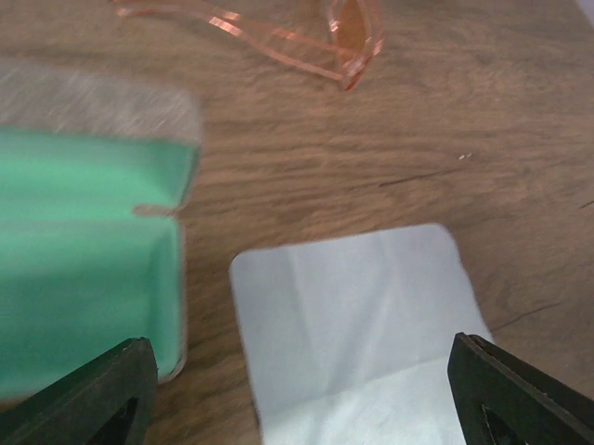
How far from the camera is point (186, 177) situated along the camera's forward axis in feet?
0.40

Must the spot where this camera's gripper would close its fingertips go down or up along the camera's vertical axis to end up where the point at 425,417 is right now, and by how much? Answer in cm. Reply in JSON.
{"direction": "down", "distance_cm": 6.0}

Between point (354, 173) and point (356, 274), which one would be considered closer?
point (356, 274)

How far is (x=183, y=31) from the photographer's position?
0.21m

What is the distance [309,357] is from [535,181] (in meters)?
0.23

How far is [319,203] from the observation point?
20.3cm

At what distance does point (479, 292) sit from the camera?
0.22 metres

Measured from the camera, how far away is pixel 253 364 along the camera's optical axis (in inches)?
6.22

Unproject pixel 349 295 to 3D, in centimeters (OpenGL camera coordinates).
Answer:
(2.5, -3.6, -18.7)

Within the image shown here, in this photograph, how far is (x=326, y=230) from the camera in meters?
0.20

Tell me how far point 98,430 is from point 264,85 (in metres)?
0.19

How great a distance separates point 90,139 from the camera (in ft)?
0.30

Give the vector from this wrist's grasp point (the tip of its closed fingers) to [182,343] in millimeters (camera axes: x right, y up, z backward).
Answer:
(-45, -10, -41)

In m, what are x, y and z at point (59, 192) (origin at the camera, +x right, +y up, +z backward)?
(-0.092, 0.013, -0.137)

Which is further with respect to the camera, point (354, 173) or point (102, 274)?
point (354, 173)

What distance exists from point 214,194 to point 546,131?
0.30 metres

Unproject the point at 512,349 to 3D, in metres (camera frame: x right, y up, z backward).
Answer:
(0.125, -0.073, -0.212)

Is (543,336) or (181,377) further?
(543,336)

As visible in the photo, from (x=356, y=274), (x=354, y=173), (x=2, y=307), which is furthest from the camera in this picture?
(x=354, y=173)

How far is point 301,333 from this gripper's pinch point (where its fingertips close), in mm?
77

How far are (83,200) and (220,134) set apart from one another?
0.08m

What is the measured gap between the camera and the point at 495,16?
0.37 m

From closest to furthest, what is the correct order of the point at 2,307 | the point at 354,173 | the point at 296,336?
the point at 2,307 → the point at 296,336 → the point at 354,173

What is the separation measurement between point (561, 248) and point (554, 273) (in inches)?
1.00

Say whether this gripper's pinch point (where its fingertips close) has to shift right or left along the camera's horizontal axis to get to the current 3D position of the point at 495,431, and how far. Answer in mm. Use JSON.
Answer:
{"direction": "right", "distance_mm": 42}

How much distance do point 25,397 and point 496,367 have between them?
0.463 ft

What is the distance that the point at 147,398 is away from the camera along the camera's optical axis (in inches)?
3.70
